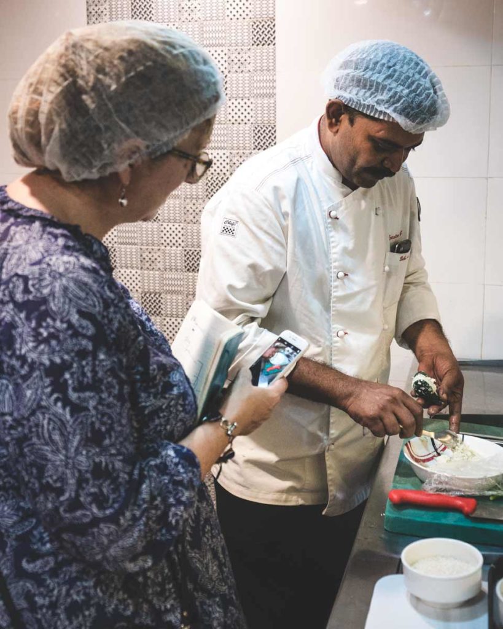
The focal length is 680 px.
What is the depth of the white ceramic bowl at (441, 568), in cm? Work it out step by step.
Edge pixels: (402, 570), (482, 570)
Physical span ≈ 11.2 cm
Apparent span = 482 - 402 = 80 px
Depth = focal length * physical span / apparent span = 680 * 11.2 / 80 = 95.2 cm
